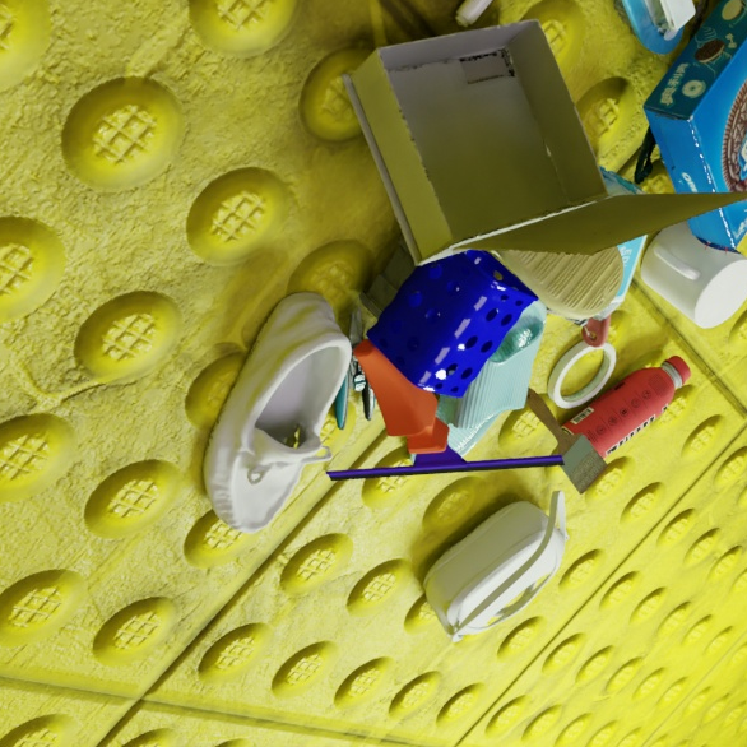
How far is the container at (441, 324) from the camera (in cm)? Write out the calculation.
Edges: (496, 258), (404, 376)
Actual size ≈ 12.9 cm
Size in pixels = sqrt((496 - 404)^2 + (376 - 258)^2) = 150 px
Focal length ≈ 1170 px
Depth = focal length * actual size / size in pixels = 1170 * 12.9 / 150 = 100.6 cm
